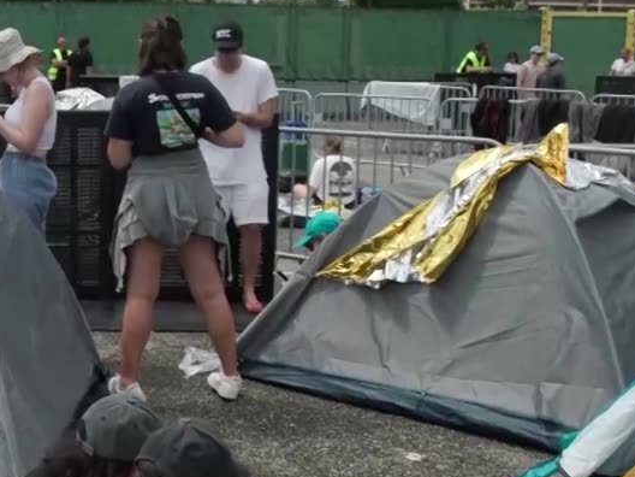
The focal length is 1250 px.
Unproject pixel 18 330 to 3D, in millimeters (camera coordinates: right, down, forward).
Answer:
(-1168, 360, 4812)

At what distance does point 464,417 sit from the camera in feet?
18.7

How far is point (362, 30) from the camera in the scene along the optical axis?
25.0 metres

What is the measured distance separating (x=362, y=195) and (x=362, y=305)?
3227 millimetres

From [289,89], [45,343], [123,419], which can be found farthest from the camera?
[289,89]

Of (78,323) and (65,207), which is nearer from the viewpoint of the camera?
(78,323)

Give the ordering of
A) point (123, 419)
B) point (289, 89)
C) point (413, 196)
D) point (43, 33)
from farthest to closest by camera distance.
point (43, 33), point (289, 89), point (413, 196), point (123, 419)

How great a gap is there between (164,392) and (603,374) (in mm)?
2022

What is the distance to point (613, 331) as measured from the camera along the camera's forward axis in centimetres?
554

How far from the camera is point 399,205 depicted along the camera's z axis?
6038mm

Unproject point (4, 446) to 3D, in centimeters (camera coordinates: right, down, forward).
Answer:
(-111, 74, 435)

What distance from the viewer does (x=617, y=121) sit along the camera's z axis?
13.9 m

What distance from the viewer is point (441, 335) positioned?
19.2ft

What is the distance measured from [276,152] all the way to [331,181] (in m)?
2.45

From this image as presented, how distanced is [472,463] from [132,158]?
1.96 metres

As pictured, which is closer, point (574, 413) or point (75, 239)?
point (574, 413)

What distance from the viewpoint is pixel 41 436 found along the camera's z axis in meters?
4.61

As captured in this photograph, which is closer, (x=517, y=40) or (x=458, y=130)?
(x=458, y=130)

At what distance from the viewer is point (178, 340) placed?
23.0 ft

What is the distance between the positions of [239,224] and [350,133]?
5.02 ft

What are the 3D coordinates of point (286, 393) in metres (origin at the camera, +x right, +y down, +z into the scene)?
(-0.15, 0.76, 6.16)

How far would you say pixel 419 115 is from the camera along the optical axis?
58.1ft

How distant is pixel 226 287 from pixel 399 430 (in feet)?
7.24
